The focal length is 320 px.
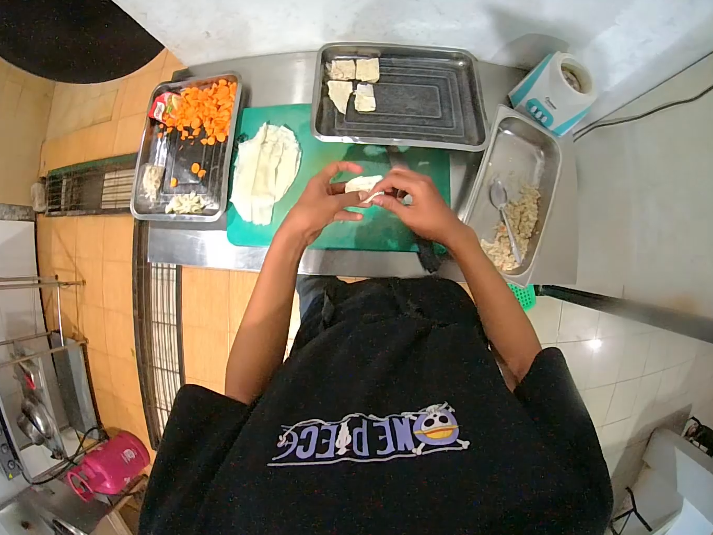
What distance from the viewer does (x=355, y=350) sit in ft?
1.143

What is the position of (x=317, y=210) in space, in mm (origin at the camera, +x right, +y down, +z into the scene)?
(-54, -79, 437)

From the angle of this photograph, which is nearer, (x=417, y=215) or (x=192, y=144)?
(x=417, y=215)

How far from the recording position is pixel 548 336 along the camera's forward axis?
1.417 meters

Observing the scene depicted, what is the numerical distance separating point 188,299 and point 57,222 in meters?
1.255

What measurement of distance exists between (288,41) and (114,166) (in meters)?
1.630

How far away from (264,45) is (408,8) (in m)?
0.319

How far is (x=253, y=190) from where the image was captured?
60.2 cm

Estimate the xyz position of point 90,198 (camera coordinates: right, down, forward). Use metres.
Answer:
(-1.625, -0.416, 1.431)

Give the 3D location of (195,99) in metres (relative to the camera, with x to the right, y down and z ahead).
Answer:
(-0.366, -0.390, 0.599)

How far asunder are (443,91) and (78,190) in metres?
2.160

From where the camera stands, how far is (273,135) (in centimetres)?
59.6

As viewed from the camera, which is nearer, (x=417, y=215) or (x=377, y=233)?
(x=417, y=215)

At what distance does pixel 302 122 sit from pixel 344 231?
0.242m

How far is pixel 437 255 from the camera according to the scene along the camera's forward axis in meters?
0.579

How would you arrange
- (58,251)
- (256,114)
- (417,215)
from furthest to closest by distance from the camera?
(58,251) > (256,114) > (417,215)

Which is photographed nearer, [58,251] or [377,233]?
[377,233]

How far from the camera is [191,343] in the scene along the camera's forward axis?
146.0cm

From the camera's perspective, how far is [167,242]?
62.0 centimetres

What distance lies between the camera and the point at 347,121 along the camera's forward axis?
1.917ft

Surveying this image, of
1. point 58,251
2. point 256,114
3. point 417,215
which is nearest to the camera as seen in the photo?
point 417,215

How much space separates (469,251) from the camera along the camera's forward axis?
17.53 inches

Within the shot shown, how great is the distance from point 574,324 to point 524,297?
53.8cm
